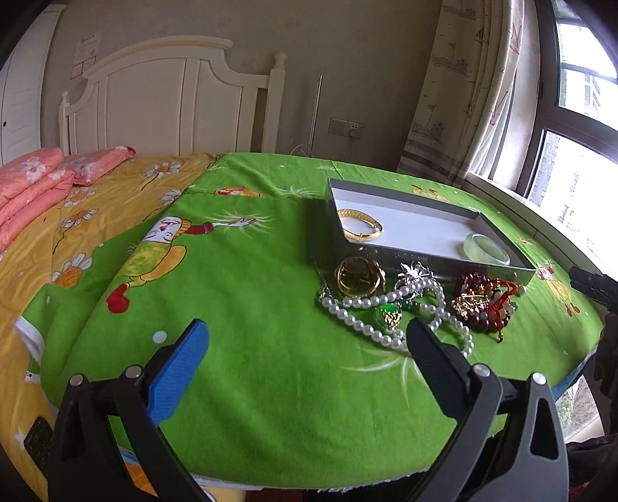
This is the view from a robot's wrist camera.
i need the depth for the white headboard near (168,103)
Round it.
36 inches

Is the spot at pixel (237,70) or is the spot at pixel (250,429) the farther one from the camera?
The spot at pixel (237,70)

What is the depth value of the spot at pixel (479,214)? Round it.
14 inches

is the spot at pixel (304,240) behind the spot at pixel (259,72) depth-wise
No

Quick one: the spot at pixel (380,178) nearer the lens than the spot at pixel (135,123)?
Yes

